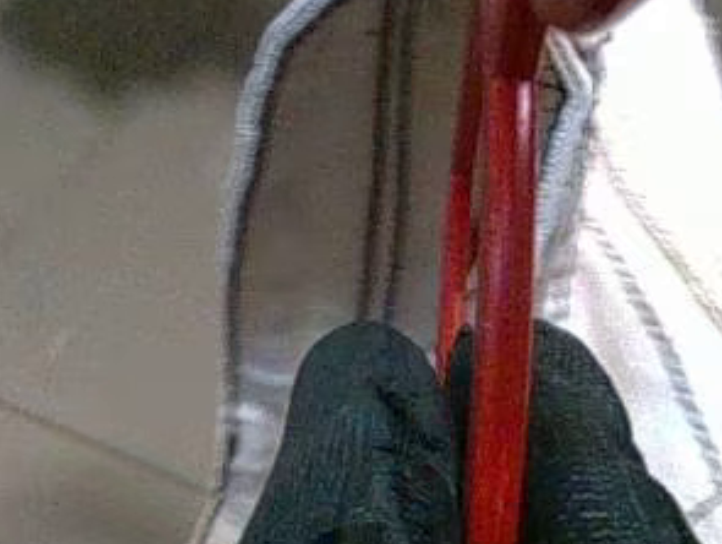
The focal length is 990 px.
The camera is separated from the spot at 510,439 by 3 inches.
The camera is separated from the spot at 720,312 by 6 inches.
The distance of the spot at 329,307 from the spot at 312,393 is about 3 inches.
